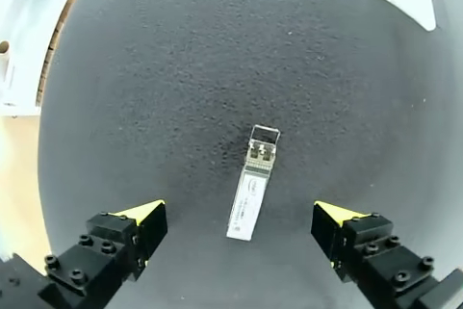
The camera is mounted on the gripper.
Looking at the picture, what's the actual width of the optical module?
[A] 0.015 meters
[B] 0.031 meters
[A]
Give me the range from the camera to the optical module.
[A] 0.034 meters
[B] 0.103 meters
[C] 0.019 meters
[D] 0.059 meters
[B]
